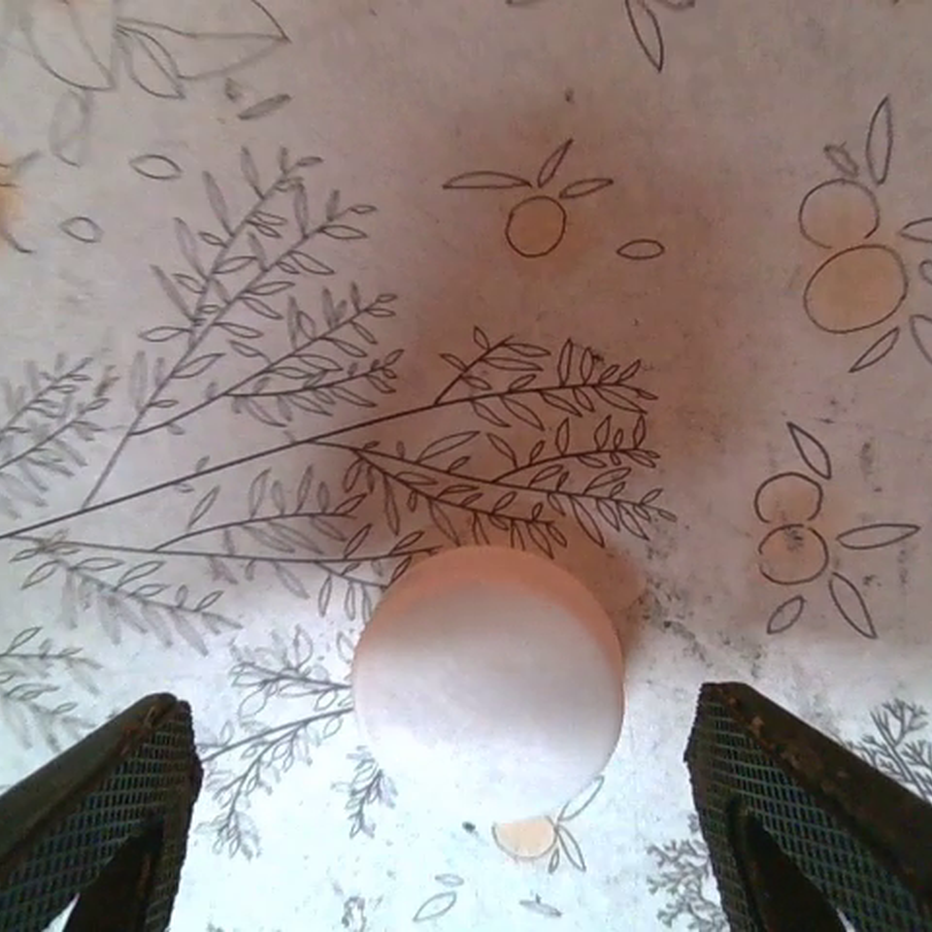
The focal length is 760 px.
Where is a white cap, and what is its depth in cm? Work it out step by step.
Location: (486, 670)
Endpoints: (459, 817), (520, 549)
Span in pixels = √((520 - 459)² + (817 - 549)²) = 275 px
Real span ≈ 3.8 cm
Depth = focal length · real span / span in pixels = 760 · 3.8 / 275 = 10.5 cm
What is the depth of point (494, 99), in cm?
10.2
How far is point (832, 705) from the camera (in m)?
0.110
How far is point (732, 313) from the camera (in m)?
0.102
